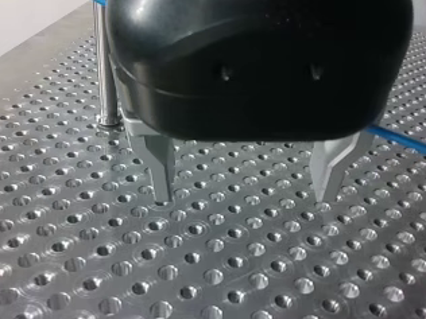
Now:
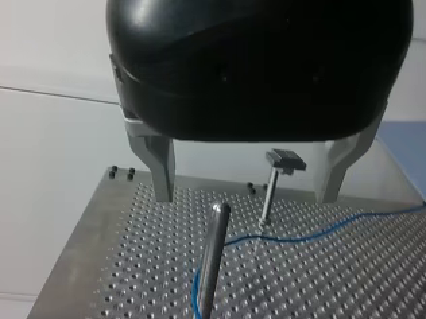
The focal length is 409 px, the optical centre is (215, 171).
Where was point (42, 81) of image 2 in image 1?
out of view
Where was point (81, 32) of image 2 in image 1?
out of view
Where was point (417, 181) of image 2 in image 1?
out of view
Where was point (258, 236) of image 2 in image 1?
hidden
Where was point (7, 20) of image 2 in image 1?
out of view
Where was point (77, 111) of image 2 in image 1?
out of view
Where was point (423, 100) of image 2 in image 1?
out of view
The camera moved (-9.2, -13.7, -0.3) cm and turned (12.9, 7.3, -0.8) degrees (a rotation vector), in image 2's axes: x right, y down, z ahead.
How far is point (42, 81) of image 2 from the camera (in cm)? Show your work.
Same point in image 1: out of view, so can't triangulate
Estimated depth: about 116.8 cm
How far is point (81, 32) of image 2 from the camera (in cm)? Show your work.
Same point in image 1: out of view, so can't triangulate
Estimated depth: about 118.6 cm
